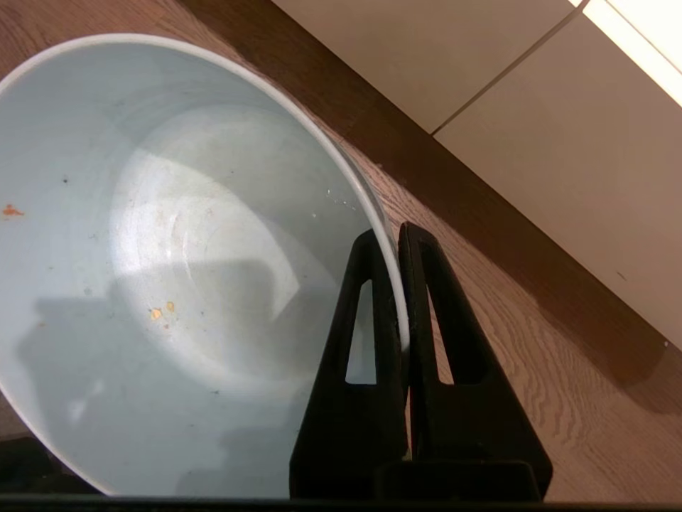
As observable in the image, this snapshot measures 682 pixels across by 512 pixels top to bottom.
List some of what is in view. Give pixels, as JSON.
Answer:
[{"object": "dish", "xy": [136, 271]}]

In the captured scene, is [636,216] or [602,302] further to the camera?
[602,302]

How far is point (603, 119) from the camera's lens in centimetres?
37.1

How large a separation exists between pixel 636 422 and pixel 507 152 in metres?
0.559

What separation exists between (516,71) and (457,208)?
343 mm

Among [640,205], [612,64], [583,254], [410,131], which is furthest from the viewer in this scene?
[410,131]

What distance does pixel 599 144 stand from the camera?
1.308 feet

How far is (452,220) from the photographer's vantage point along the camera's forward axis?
721 millimetres

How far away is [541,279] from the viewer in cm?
73.9

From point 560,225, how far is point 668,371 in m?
0.416

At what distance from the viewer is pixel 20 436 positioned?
613mm

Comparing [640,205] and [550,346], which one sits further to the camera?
[550,346]

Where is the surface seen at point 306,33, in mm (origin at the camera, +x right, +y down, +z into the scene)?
(-52, -335, 697)

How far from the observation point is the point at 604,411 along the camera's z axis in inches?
29.27

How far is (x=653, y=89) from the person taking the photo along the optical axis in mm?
316

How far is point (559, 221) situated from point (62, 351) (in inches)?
21.89

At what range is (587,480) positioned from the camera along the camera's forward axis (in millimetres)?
734

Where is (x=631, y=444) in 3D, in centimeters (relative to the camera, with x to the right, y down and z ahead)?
(48.9, 31.8, 74.8)
